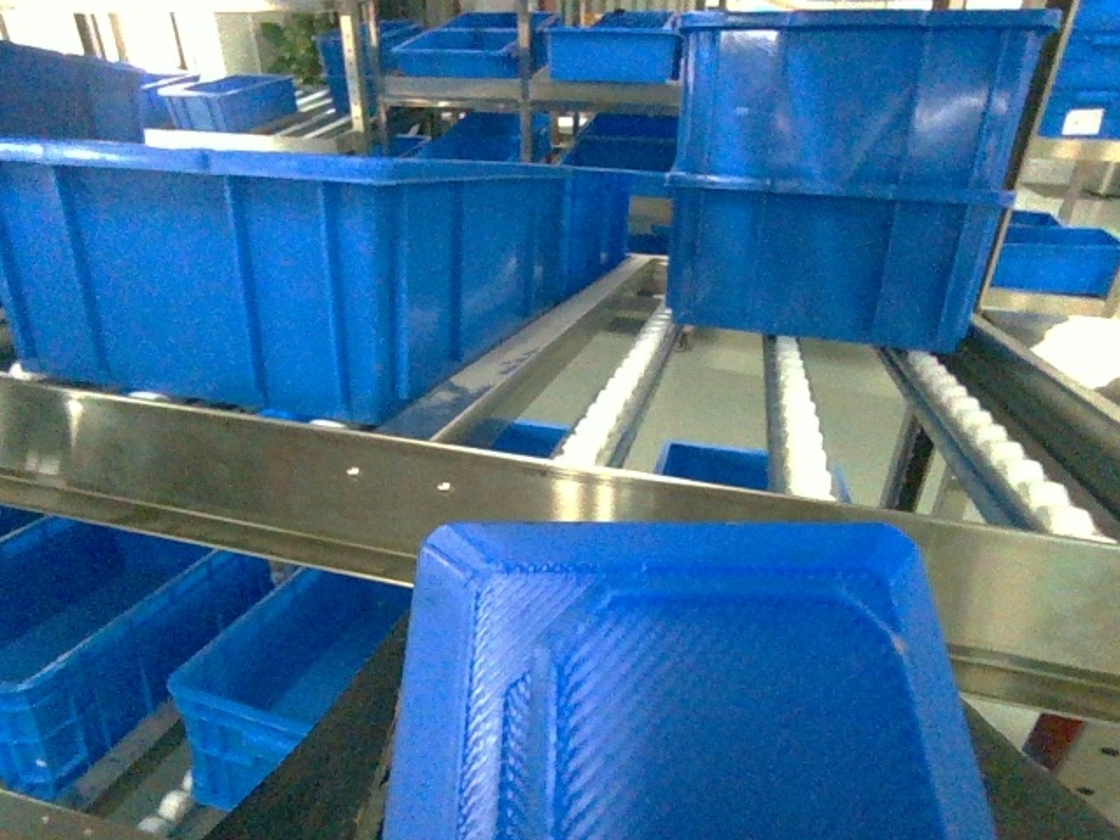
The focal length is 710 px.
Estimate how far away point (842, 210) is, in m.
0.742
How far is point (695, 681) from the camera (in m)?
0.064
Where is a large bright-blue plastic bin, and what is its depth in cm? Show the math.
Position in the image: (616, 681)
Endpoints: (405, 681), (952, 681)
Apparent size = 952 - 405 = 547 px
True size ~ 5.1 cm
Distance from the camera = focal length * true size / apparent size = 710 * 5.1 / 547 = 6.6 cm
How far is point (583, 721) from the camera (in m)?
0.063
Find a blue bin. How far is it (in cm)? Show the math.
Position in the image: (807, 97)
Endpoints: (683, 99), (1024, 99)
Apparent size = 1024 - 683 = 341 px
True size ~ 32.6 cm
Distance from the camera = focal length * true size / apparent size = 710 * 32.6 / 341 = 67.9 cm
